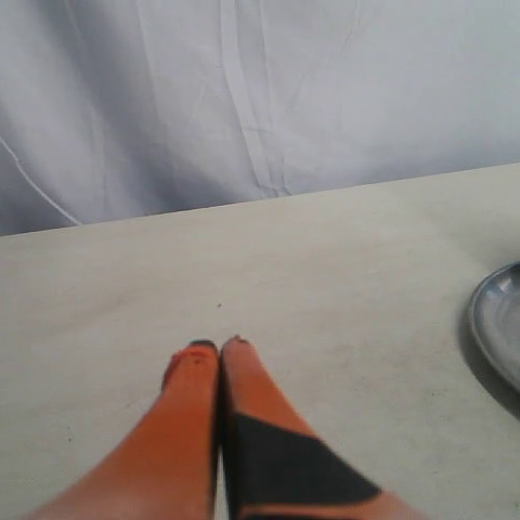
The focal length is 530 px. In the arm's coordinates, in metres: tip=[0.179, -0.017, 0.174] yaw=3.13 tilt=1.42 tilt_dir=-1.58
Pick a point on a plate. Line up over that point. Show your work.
Plate: at (514, 311)
Going straight down, the gripper lands: below the picture
Error right in the picture ≈ 0.238 m
Error up in the picture ≈ 0.265 m
Picture right, in the arm's axes = (cos(yaw), sin(yaw)) = (cos(3.13), sin(3.13)) = (-1.000, 0.012)
Picture up, in the arm's axes = (-sin(yaw), cos(yaw)) = (-0.012, -1.000)
Move = error right × picture right + error up × picture up = 0.238 × (-1.000, 0.012) + 0.265 × (-0.012, -1.000) = (-0.241, -0.262) m
New position = tip + move = (0.179, -0.017) + (-0.241, -0.262) = (-0.062, -0.279) m
Length of the move = √((-0.241)² + (-0.262)²) = 0.356 m
Already lined up (within 0.02 m)? 0.356 ≥ 0.02, so no
